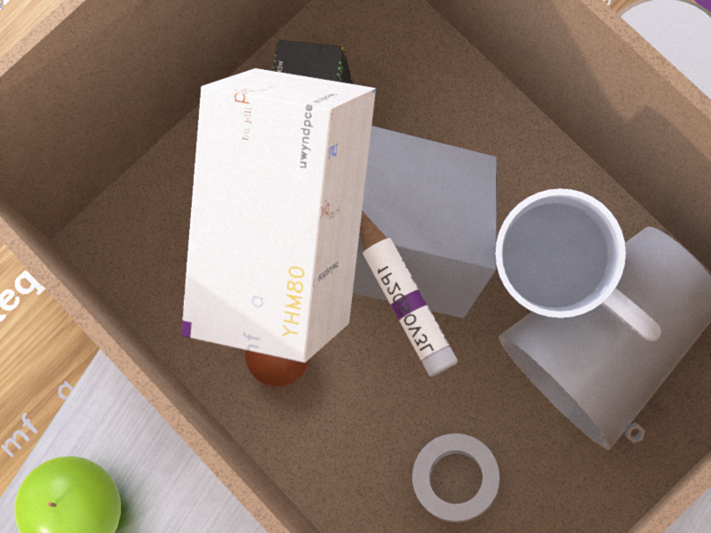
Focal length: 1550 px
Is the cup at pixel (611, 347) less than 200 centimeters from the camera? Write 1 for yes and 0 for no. 1
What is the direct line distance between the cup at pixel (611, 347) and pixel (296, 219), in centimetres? 21.6 centimeters
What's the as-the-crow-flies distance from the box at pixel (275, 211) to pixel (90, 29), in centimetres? 16.0 centimeters
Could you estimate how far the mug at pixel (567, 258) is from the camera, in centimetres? 87.7 centimeters
